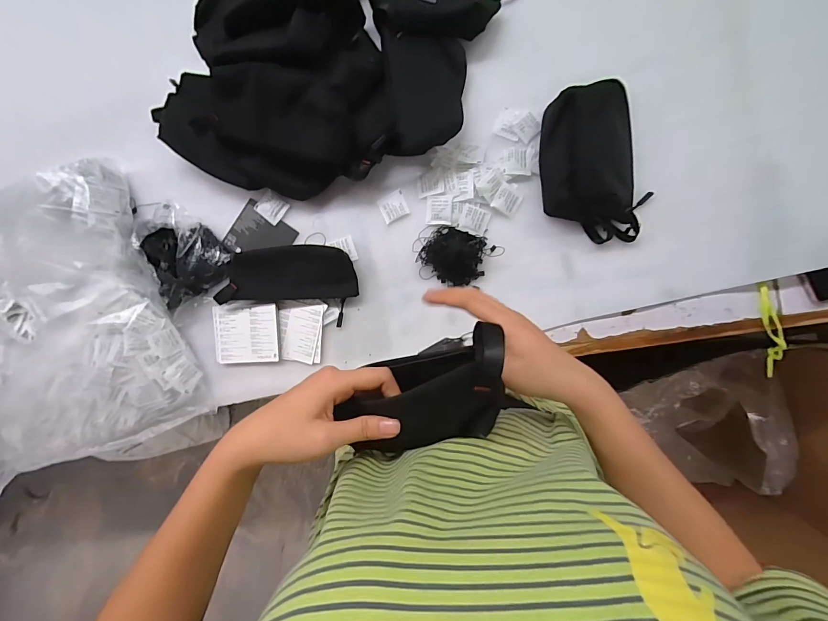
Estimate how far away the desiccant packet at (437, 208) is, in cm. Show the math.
Edge pixels: (439, 194), (439, 225)
Physical span ≈ 4.6 cm
Span in pixels = 225 - 194 = 31 px
Focal length ≈ 370 px
Depth = focal length * physical span / span in pixels = 370 * 4.6 / 31 = 54.9 cm
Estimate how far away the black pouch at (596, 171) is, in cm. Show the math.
Edge pixels: (598, 80), (598, 244)
Physical span ≈ 22.3 cm
Span in pixels = 244 - 80 = 164 px
Depth = focal length * physical span / span in pixels = 370 * 22.3 / 164 = 50.3 cm
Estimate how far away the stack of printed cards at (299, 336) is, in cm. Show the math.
Edge pixels: (307, 300), (307, 365)
Physical span ≈ 10.0 cm
Span in pixels = 365 - 300 = 65 px
Depth = focal length * physical span / span in pixels = 370 * 10.0 / 65 = 56.9 cm
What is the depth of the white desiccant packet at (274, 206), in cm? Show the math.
Edge pixels: (259, 199), (282, 218)
Physical span ≈ 4.7 cm
Span in pixels = sqrt((282 - 259)^2 + (218 - 199)^2) = 30 px
Depth = focal length * physical span / span in pixels = 370 * 4.7 / 30 = 58.0 cm
